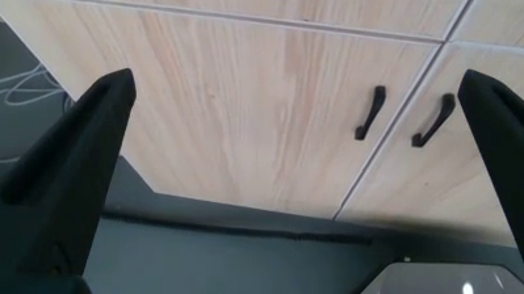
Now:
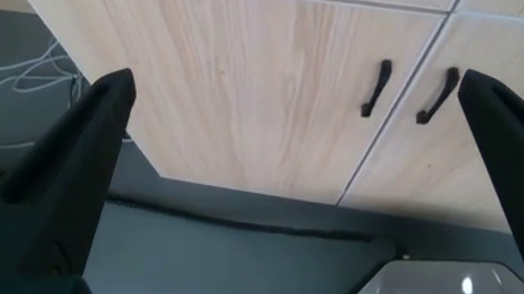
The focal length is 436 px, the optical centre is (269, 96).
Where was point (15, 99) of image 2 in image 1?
[6, 112]
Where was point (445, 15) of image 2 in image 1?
[440, 44]
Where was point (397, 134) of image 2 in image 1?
[392, 155]
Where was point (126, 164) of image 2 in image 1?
[119, 181]
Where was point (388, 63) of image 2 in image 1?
[381, 89]
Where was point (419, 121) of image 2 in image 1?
[415, 144]
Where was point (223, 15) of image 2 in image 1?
[211, 42]
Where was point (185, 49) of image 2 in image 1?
[173, 74]
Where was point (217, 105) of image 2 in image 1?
[208, 127]
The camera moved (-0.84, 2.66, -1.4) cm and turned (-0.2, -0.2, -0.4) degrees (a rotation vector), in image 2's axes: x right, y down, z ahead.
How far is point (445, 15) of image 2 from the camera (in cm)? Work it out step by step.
Match in image 1: (440, 44)
Lens distortion: small
Without the rotation = (440, 44) rotated by (0.2, 0.2, 0.4) degrees = (442, 44)
Shift in y = 44 - 15 = 29 px
Pixels from centre = 44 - 96 = -52 px
Depth = (focal length · move down - pixels from centre · move ahead) / shift = (436 · 2.66 - (-52) · (-1.4)) / 29 = (1159.76 - 72.8) / 29 = 1086.96 / 29 = 37.5 cm
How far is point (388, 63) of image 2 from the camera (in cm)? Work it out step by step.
Match in image 1: (381, 89)
Lens distortion: small
Without the rotation = (381, 89) rotated by (0.2, 0.2, 0.4) degrees = (383, 88)
Shift in y = 88 - 63 = 25 px
Pixels from centre = 88 - 96 = -8 px
Depth = (focal length · move down - pixels from centre · move ahead) / shift = (436 · 2.66 - (-8) · (-1.4)) / 25 = (1159.76 - 11.2) / 25 = 1148.56 / 25 = 45.9 cm
